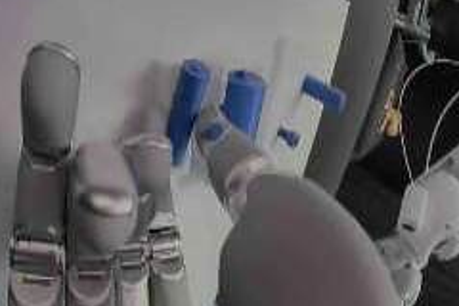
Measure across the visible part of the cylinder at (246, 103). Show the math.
Actual size ≈ 2.3 cm
Endpoints: (224, 98), (261, 107)
Size in pixels = √((261 - 224)² + (107 - 98)²) = 38 px
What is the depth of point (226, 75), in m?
0.163
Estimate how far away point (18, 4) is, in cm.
7.4
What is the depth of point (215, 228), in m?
0.235
